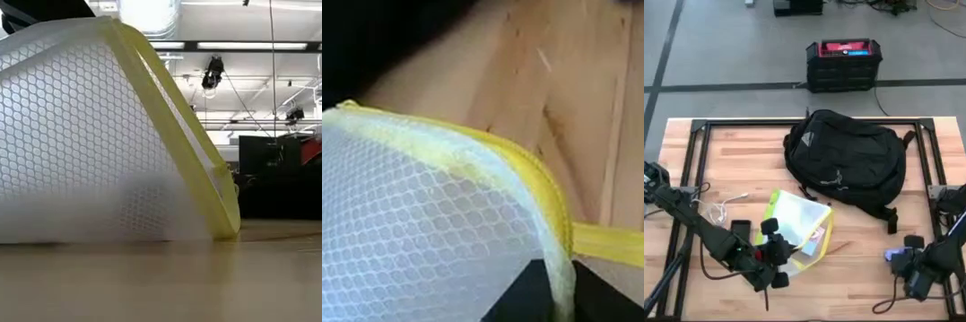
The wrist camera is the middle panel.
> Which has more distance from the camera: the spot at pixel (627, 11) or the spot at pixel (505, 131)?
spot at pixel (627, 11)
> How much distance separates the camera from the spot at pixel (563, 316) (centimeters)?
8
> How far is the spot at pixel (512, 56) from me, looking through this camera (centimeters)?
36
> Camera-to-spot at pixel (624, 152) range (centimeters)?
29
